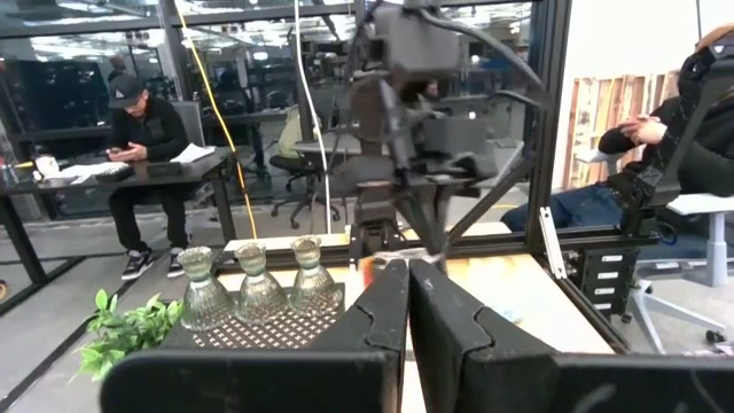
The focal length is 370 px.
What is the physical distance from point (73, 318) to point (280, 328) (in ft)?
7.46

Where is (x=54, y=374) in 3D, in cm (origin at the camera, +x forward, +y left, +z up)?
(166.6, 143.1, -74.3)

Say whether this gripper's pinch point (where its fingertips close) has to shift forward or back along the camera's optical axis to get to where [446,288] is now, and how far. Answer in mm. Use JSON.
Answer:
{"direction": "back", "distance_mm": 26}

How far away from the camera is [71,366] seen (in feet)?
5.60

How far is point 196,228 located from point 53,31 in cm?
190.2

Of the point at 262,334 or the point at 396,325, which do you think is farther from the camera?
the point at 262,334

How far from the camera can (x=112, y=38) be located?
9.643 feet

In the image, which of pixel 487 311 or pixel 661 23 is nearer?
pixel 487 311

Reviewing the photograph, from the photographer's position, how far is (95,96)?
305.8 cm

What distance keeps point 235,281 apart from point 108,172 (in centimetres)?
143.2

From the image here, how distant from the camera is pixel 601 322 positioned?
607 millimetres

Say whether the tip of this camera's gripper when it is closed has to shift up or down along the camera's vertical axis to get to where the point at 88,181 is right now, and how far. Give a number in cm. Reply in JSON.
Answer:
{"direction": "up", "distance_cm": 15.2}

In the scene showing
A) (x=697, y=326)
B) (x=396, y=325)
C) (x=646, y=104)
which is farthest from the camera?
(x=646, y=104)

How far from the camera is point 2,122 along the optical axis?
2864 millimetres

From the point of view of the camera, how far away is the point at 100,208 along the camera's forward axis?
339.7 cm

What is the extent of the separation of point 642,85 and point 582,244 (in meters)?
2.64

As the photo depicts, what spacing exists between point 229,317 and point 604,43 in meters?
3.14

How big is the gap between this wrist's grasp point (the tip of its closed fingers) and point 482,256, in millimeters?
775

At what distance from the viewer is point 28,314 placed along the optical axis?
82.86 inches

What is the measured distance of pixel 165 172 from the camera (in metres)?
1.80

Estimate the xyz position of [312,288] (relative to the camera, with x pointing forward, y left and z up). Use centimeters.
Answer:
(48.6, 7.5, -10.2)

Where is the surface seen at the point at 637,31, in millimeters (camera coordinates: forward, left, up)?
(2600, -1890, 1268)

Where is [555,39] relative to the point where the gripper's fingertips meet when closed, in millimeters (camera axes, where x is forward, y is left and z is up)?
(523, -309, 313)

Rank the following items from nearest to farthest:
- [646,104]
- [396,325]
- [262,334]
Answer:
[396,325], [262,334], [646,104]

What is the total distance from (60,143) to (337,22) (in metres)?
2.52

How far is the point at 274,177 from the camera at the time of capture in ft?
11.36

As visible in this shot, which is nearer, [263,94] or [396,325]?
[396,325]
